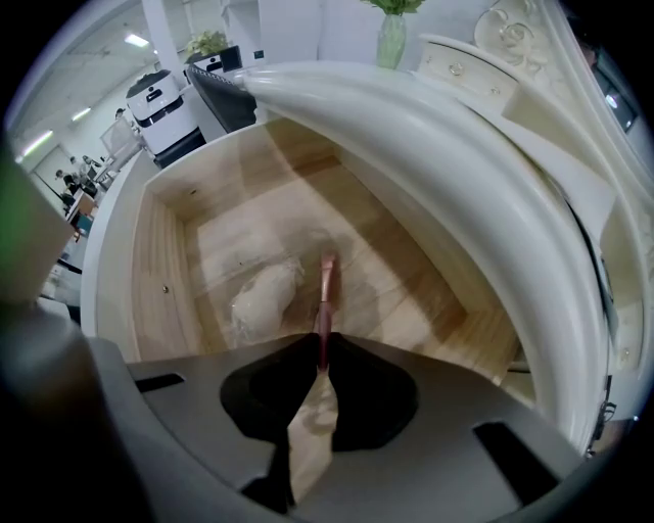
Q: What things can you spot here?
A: Gripper, pinkish stick, wooden drawer, clear crumpled plastic, white furniture, vase, plants, ceiling lights
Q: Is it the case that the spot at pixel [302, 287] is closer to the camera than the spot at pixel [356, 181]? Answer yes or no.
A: yes
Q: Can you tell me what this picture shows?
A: A gripper's dark fingertips hold a slim pinkish stick over an open wooden drawer in a piece of white furniture.
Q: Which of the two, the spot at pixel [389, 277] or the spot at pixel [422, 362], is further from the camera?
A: the spot at pixel [389, 277]
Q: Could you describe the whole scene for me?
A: A wide, curved view looks past a gripper into an open drawer with a light wood interior, where a crumpled piece of clear plastic lies. The gripper has a slender pinkish stick between its black fingertips. Around the drawer are ornate white furniture, a vase with greenery, and a bright room with ceiling lights and a white machine.
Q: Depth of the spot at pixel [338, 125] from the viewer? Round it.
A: approximately 5 cm
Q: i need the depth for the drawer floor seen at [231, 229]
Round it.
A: approximately 16 cm
